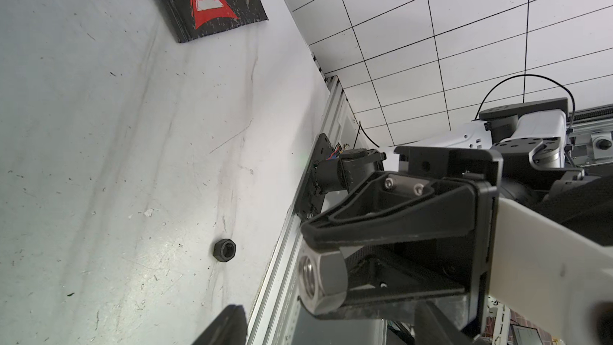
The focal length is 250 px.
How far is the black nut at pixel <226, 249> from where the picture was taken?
about 31.9 centimeters
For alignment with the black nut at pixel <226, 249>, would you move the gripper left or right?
left
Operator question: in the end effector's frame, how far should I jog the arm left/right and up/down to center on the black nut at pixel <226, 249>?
12.4 centimeters to the left, then 13.9 centimeters down
